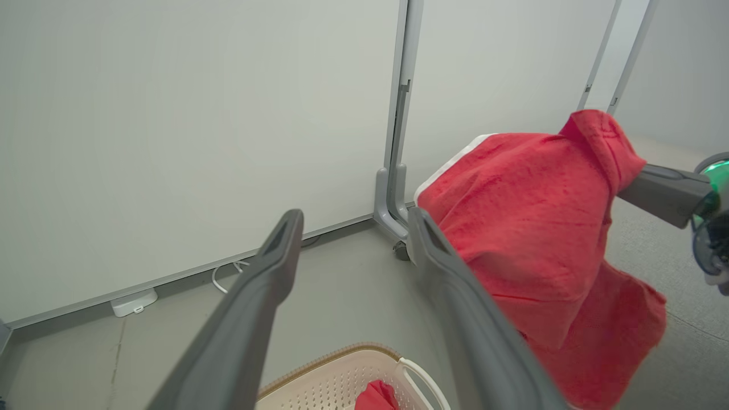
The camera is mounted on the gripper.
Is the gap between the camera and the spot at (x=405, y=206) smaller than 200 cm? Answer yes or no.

Yes.

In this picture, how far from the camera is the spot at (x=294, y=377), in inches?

16.2 in.

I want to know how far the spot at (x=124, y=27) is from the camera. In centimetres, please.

44.5 cm.

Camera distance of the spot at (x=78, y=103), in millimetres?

453 mm.

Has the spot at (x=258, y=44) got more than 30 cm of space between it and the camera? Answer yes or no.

Yes.

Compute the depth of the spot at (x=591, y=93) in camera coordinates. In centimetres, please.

131.3 cm.

